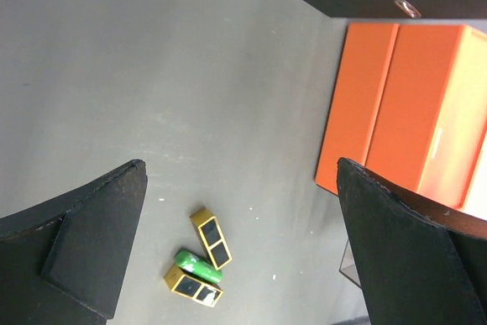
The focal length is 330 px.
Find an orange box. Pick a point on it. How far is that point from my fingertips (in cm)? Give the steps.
Where the fingertips would meet: at (239, 166), depth: about 14.9 cm
Orange box: at (369, 47), depth: about 41.4 cm
Forward = object depth - fingertip depth = 41.4 - 14.9 = 26.5 cm
Right of the fingertips: about 16.6 cm
Down from the fingertips: about -11.6 cm
Distance = sqrt(forward^2 + right^2 + down^2) = sqrt(26.5^2 + 16.6^2 + (-11.6)^2) = 33.4 cm
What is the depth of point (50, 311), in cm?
7.9
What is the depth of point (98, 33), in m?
0.28
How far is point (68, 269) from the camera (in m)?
0.09
